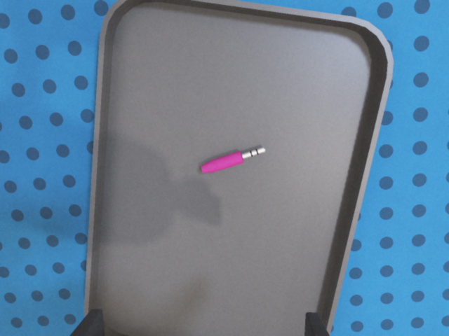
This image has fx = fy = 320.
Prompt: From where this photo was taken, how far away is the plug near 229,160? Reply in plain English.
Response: It's 18.1 centimeters away.

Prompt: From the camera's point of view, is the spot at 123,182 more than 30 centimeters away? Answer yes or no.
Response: no

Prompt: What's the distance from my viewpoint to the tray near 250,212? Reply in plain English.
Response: It's about 19.4 centimeters away.

